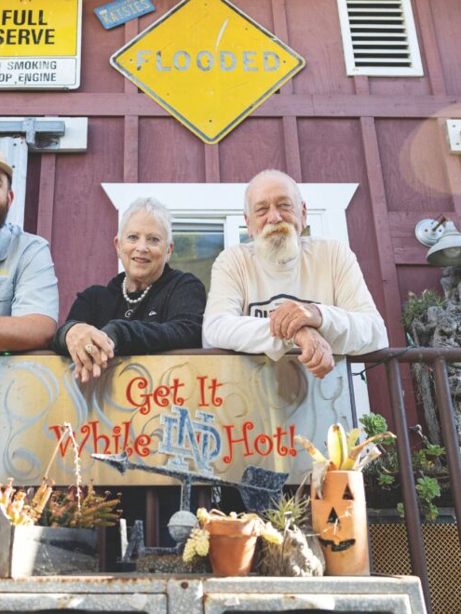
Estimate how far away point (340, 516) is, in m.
1.785
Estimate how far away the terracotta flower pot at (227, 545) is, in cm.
170.0
